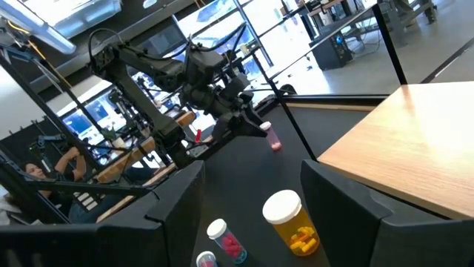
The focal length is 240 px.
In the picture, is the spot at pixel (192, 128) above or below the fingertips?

The spot at pixel (192, 128) appears above the fingertips in the picture.

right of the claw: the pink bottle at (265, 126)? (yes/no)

yes

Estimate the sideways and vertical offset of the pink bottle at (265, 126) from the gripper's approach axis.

Move the gripper 5.3 centimetres to the right and 11.4 centimetres down.

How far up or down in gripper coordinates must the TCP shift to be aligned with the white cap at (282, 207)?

The up/down offset of the white cap at (282, 207) from the tool axis, in the end effector's frame, is 11.2 centimetres down.

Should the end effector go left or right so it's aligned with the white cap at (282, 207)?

Confirmed: right.

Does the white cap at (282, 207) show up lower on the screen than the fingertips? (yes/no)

Yes.

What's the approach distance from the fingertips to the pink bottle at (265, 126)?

39.6 centimetres or so.

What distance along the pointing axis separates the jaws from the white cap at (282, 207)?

12.1 centimetres along the approach axis.

